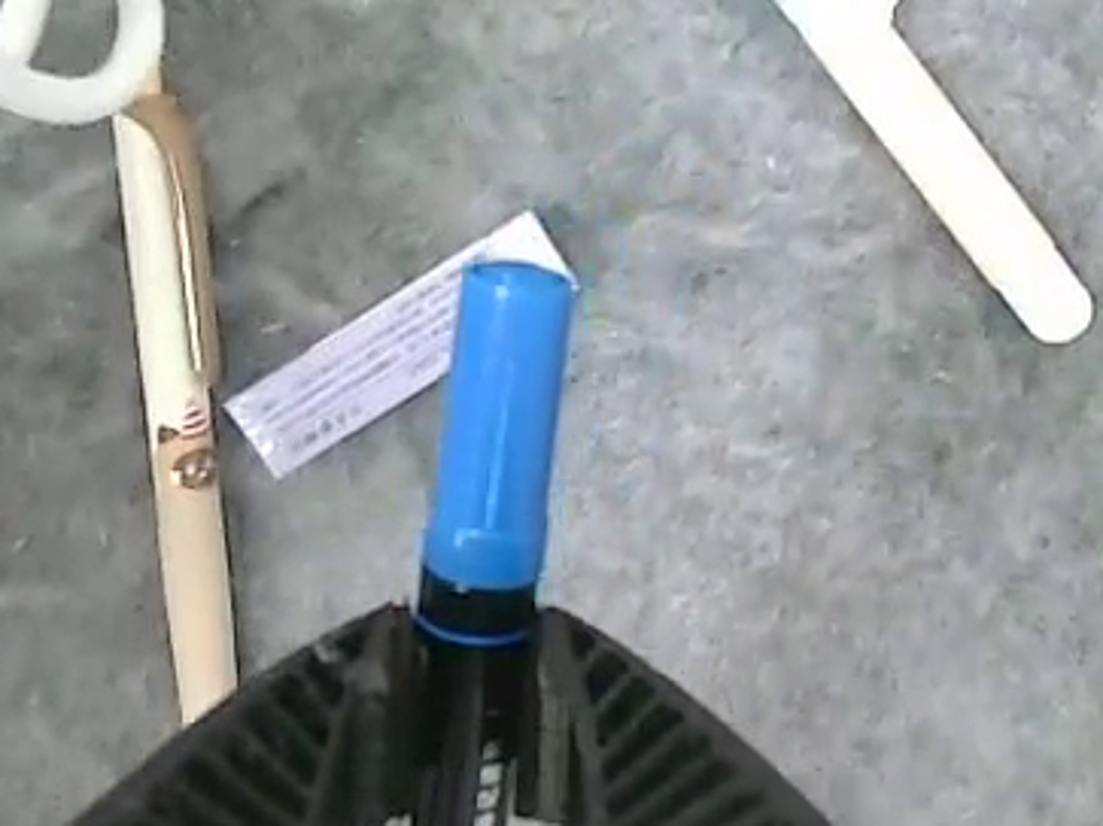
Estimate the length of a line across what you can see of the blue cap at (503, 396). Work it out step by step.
Real span: about 3.1 cm
Endpoints: (480, 589), (520, 264)
Span in the image = sqrt((520 - 480)^2 + (589 - 264)^2) = 327 px
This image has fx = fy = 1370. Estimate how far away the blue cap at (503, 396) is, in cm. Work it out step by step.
Distance = focal length * real span / span in the image = 1370 * 3.1 / 327 = 13.0 cm
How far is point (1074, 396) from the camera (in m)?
0.248
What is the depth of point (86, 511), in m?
0.249
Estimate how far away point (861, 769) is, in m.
0.261
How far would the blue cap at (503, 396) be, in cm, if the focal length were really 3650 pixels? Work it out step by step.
Distance = focal length * real span / span in the image = 3650 * 3.1 / 327 = 34.6 cm
